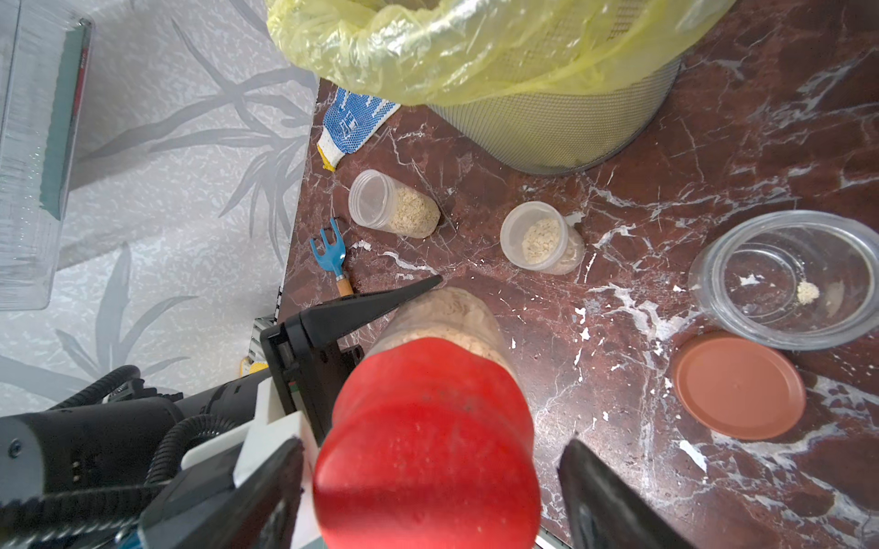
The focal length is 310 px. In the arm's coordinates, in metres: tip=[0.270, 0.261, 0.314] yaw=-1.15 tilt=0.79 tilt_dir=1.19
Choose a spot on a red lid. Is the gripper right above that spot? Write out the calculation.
Red lid: at (428, 475)
Spot straight below the gripper: (431, 452)
Gap right in the picture ≈ 0.011 m
Gap up in the picture ≈ 0.004 m
Picture right, in the arm's axes = (cos(yaw), sin(yaw)) = (cos(-1.15), sin(-1.15)) = (0.408, -0.913)
Picture up, in the arm's axes = (-sin(yaw), cos(yaw)) = (0.913, 0.408)
Move = gap right × picture right + gap up × picture up = 0.011 × (0.408, -0.913) + 0.004 × (0.913, 0.408) = (0.008, -0.008) m
Target = tip + move = (0.270, 0.261) + (0.008, -0.008) = (0.278, 0.253) m
Length of the move = √(0.008² + (-0.008)²) = 0.011 m
Lined up (within 0.02 m)? 0.011 < 0.02, so yes
